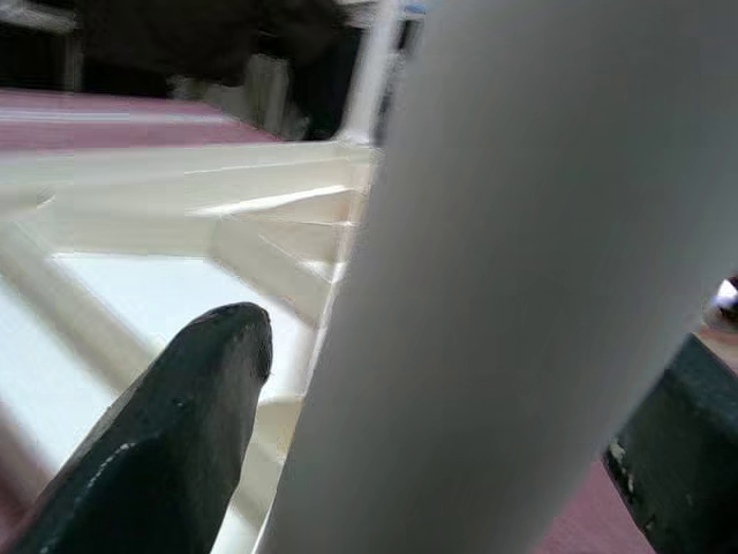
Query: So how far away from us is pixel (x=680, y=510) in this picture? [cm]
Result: It's roughly 6.6 cm from the lens.
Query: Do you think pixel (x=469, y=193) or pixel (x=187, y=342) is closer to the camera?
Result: Closer: pixel (x=469, y=193)
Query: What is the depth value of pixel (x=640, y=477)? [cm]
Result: It's about 7.3 cm away.
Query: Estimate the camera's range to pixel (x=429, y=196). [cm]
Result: I'd say 5.6 cm.
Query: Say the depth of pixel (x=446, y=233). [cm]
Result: Somewhere near 5.6 cm.
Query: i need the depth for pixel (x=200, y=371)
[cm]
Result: Depth: 6.8 cm.
